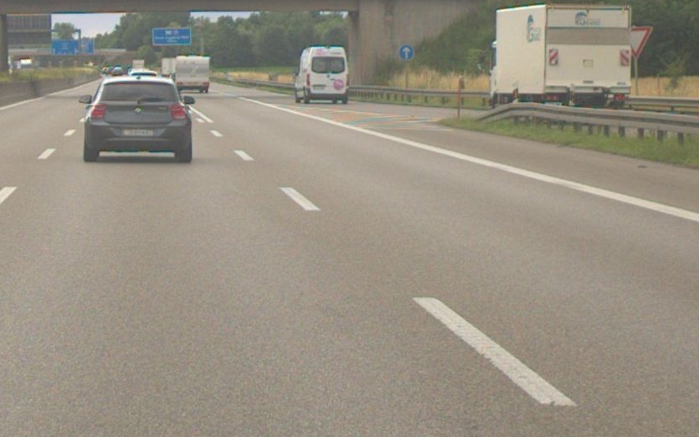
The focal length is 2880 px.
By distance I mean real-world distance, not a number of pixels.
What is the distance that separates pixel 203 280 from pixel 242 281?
29 cm

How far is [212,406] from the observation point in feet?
43.2

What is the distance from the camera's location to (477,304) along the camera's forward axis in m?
19.2

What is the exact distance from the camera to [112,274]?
21.3 metres

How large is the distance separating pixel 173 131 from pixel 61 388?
3102cm

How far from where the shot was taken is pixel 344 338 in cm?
1663

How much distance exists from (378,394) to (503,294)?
6.21 meters

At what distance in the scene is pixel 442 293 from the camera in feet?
65.6

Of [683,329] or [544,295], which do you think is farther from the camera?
[544,295]

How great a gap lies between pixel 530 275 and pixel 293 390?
26.7 ft

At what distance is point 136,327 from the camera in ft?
56.1

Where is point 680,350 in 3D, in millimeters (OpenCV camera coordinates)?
(1833, 726, 16167)

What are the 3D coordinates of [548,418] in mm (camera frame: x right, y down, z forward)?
(882, 876, 12928)

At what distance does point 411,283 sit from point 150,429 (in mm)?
8511

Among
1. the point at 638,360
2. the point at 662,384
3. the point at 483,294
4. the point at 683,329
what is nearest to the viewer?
the point at 662,384

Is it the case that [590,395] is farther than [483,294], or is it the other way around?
[483,294]

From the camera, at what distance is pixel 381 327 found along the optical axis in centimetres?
1738

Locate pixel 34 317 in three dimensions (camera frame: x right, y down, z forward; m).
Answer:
(-1.94, 0.61, 17.73)

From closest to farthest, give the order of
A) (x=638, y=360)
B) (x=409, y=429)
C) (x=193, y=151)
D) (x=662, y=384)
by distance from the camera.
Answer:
1. (x=409, y=429)
2. (x=662, y=384)
3. (x=638, y=360)
4. (x=193, y=151)

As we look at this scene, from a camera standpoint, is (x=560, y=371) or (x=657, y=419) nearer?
(x=657, y=419)

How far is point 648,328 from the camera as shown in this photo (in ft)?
57.5

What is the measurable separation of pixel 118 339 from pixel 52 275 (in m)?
4.97

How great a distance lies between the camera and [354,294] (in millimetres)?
19766
